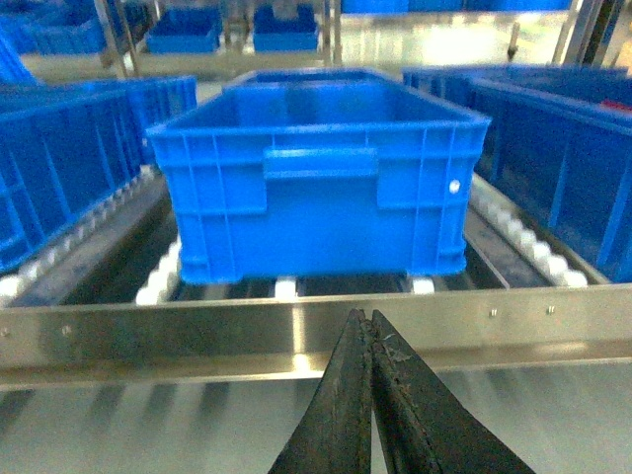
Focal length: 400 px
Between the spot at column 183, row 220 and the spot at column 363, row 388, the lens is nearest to the spot at column 363, row 388.
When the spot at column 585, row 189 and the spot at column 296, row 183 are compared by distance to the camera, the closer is the spot at column 296, row 183.
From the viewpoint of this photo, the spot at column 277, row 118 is 77 cm away.
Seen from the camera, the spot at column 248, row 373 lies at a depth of 38 cm.
